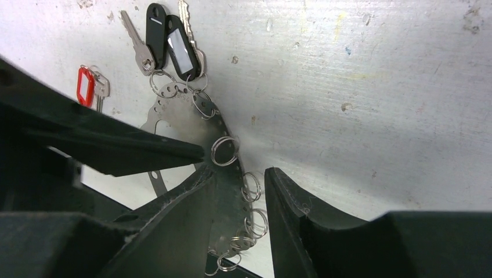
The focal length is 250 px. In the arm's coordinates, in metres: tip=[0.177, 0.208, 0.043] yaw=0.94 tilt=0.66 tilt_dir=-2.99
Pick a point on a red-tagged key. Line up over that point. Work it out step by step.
Red-tagged key: pixel (86, 78)
Where the gripper would land: (266, 143)
Gap right in the picture ≈ -0.201 m
Gap up in the picture ≈ 0.029 m
Picture right, in the arm's axes = (cos(yaw), sin(yaw)) = (cos(0.94), sin(0.94)) = (0.590, 0.808)
Picture up, in the arm's axes = (-sin(yaw), cos(yaw)) = (-0.808, 0.590)
Move = gap right · picture right + gap up · picture up = -0.201 · (0.590, 0.808) + 0.029 · (-0.808, 0.590) = (-0.142, -0.145) m
Target = tip + move = (0.177, 0.208) + (-0.142, -0.145) = (0.035, 0.063) m
Distance to move = √((-0.142)² + (-0.145)²) = 0.203 m
Lined up to begin with (within 0.02 m)? 0.203 ≥ 0.02, so no
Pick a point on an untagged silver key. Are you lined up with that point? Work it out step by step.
Untagged silver key: pixel (144, 58)
Where the gripper would land: (266, 143)
Gap right in the picture ≈ -0.112 m
Gap up in the picture ≈ 0.053 m
Picture right, in the arm's axes = (cos(yaw), sin(yaw)) = (cos(0.94), sin(0.94)) = (0.590, 0.808)
Picture up, in the arm's axes = (-sin(yaw), cos(yaw)) = (-0.808, 0.590)
Move = gap right · picture right + gap up · picture up = -0.112 · (0.590, 0.808) + 0.053 · (-0.808, 0.590) = (-0.109, -0.059) m
Target = tip + move = (0.177, 0.208) + (-0.109, -0.059) = (0.068, 0.149) m
Distance to move = √((-0.109)² + (-0.059)²) = 0.124 m
Lined up (within 0.02 m)? 0.124 ≥ 0.02, so no
